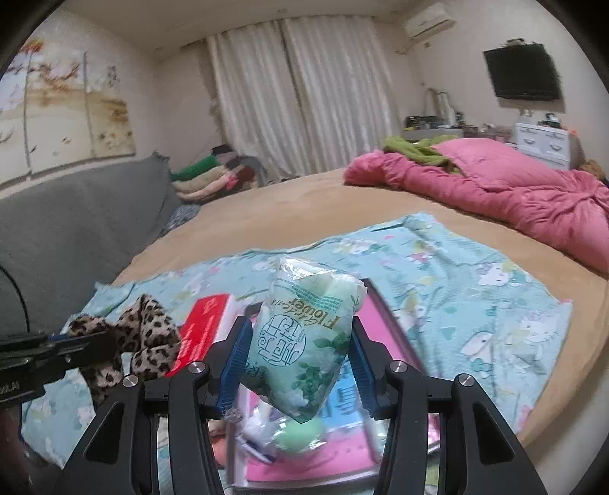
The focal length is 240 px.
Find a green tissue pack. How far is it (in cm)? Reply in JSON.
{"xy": [305, 343], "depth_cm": 10.2}
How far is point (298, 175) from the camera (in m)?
2.798
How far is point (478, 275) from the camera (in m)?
0.344
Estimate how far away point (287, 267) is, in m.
0.121
